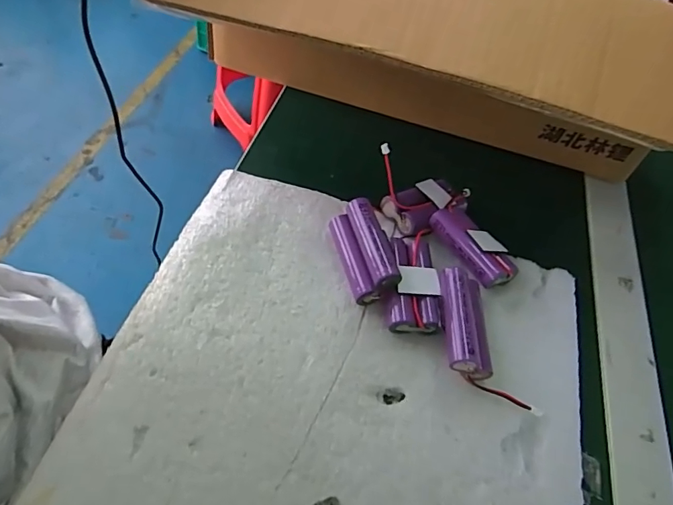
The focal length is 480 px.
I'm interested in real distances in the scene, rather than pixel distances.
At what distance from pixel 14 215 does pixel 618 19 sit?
130.4 centimetres

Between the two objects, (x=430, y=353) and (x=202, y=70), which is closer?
(x=430, y=353)

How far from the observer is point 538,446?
11.05 inches

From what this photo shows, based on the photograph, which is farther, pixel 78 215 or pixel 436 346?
pixel 78 215

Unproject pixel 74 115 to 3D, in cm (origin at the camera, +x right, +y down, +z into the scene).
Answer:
(-77.7, -40.6, 141.4)

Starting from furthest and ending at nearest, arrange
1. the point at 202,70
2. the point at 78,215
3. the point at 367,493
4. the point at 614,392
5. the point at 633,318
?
the point at 202,70 → the point at 78,215 → the point at 633,318 → the point at 614,392 → the point at 367,493

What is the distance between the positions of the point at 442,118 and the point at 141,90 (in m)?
1.366

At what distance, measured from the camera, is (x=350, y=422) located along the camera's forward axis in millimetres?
273

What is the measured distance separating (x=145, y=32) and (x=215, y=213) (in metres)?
1.667

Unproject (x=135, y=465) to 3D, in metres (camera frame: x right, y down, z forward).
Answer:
(-0.101, 0.107, 0.240)

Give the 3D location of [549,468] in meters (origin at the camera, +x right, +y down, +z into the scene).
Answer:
(0.123, 0.125, 0.275)

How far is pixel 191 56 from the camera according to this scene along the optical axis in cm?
166.0

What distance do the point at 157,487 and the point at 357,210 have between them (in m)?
0.199

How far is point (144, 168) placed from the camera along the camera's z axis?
136.1cm

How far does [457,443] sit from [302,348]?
10.6 centimetres

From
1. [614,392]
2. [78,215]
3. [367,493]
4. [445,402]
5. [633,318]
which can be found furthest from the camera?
[78,215]

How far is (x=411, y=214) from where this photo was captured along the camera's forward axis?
0.353 m

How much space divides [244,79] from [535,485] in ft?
4.484

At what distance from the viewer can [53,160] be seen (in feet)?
4.260

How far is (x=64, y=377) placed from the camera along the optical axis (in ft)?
1.173

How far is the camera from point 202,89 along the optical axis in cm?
157.1

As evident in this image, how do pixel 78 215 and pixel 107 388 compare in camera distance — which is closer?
pixel 107 388

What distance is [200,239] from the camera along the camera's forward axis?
0.332 m
